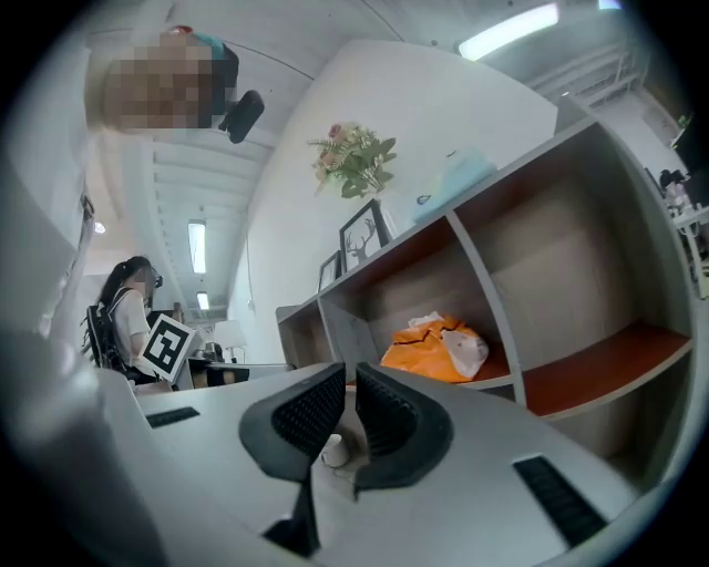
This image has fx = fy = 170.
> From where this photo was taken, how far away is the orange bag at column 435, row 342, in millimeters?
217 mm.
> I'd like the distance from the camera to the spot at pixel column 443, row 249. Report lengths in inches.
12.2 in.
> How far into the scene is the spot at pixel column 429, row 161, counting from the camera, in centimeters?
31.8 cm.
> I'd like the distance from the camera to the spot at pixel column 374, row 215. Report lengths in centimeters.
41.2 cm.
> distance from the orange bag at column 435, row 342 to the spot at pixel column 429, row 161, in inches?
15.1 in.
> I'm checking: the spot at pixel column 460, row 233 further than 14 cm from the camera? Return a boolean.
True
